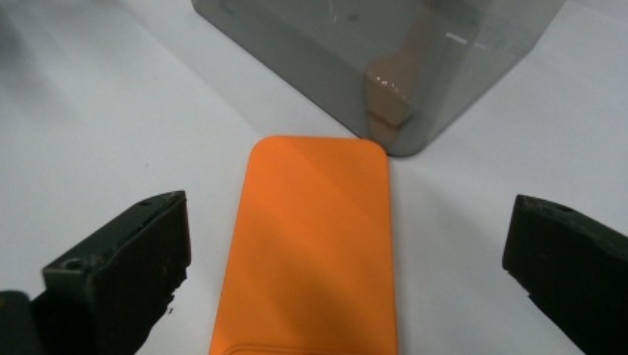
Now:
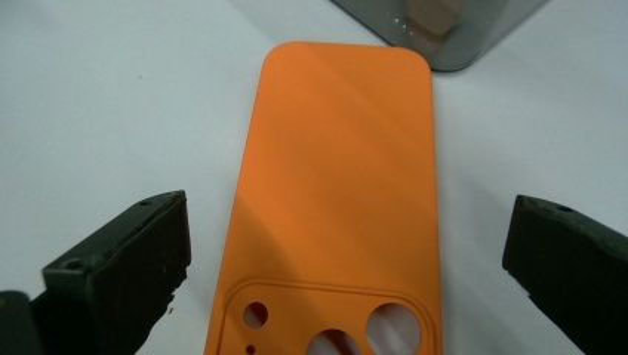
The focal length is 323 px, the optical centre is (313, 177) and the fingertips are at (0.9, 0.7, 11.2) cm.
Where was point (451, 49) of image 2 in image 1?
[404, 137]
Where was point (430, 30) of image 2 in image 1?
[387, 121]
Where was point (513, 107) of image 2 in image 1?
[457, 185]
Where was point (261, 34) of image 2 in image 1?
[250, 127]
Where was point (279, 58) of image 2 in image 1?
[264, 150]
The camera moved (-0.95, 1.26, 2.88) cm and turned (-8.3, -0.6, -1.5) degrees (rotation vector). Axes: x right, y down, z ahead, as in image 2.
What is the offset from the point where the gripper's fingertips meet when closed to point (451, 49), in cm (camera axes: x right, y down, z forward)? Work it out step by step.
Same point in image 1: (404, 137)
Lens distortion: small
Corrected for the turn = (404, 137) rotated by (8.3, 0.6, 1.5) degrees = (412, 91)
Parallax in y = 91 - 49 = 42 px
Pixels from centre = 91 - 177 = -86 px
Depth = (focal length * move down - pixels from centre * move ahead) / parallax = (323 * 1.26 - (-86) * 2.88) / 42 = (406.98 - (-247.68)) / 42 = 654.66 / 42 = 15.6 cm
Right of the camera = (x - centre x) * depth / focal length = (451 - 313) * 15.6 / 323 = 6.7 cm
Down from the camera = (y - centre y) * depth / focal length = (49 - 177) * 15.6 / 323 = -6.2 cm
From the fingertips = (right, down, depth) - fingertips = (6.7, -6.2, 15.6) - (0.9, 0.7, 11.2) = (5.8, -6.9, 4.4) cm
Would the fingertips close on that exact spot? no
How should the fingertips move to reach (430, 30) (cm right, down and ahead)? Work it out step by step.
Same point in image 1: (387, 121)
Lens distortion: small
Corrected for the turn = (387, 121) rotated by (8.3, 0.6, 1.5) degrees = (395, 73)
Parallax in y = 73 - 30 = 43 px
Pixels from centre = 73 - 177 = -104 px
Depth = (focal length * move down - pixels from centre * move ahead) / parallax = (323 * 1.26 - (-104) * 2.88) / 43 = (406.98 - (-299.52)) / 43 = 706.5 / 43 = 16.4 cm
Right of the camera = (x - centre x) * depth / focal length = (430 - 313) * 16.4 / 323 = 5.9 cm
Down from the camera = (y - centre y) * depth / focal length = (30 - 177) * 16.4 / 323 = -7.5 cm
From the fingertips = (right, down, depth) - fingertips = (5.9, -7.5, 16.4) - (0.9, 0.7, 11.2) = (5.0, -8.2, 5.2) cm
Would the fingertips close on that exact spot? no
